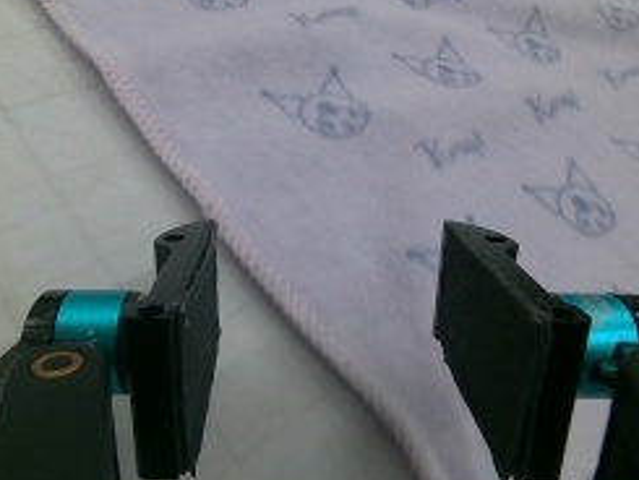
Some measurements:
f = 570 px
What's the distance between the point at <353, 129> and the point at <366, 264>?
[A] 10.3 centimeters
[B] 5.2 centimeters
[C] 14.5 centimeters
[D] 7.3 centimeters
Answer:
[B]
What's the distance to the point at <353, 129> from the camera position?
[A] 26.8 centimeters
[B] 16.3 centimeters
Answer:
[B]
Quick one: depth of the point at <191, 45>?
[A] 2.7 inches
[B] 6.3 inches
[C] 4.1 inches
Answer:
[B]
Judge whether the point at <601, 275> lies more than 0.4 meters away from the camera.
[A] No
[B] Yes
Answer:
[A]
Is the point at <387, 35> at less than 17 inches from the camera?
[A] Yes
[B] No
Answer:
[A]
